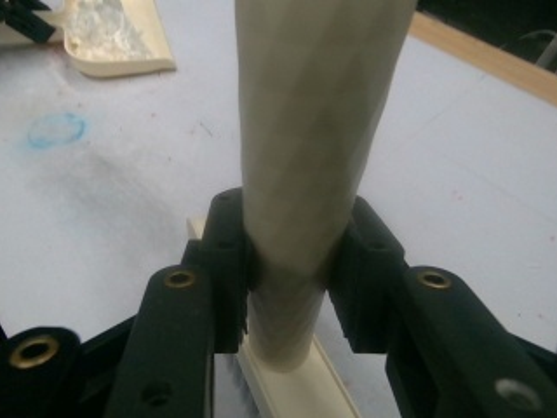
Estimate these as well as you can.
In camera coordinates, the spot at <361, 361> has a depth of 22cm.
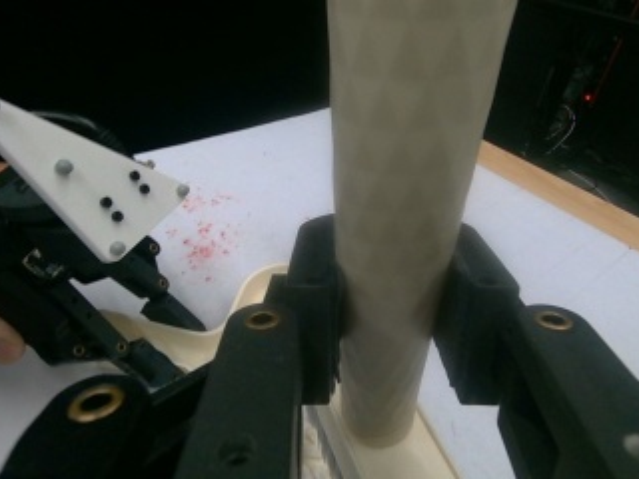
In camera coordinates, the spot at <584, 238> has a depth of 40cm.
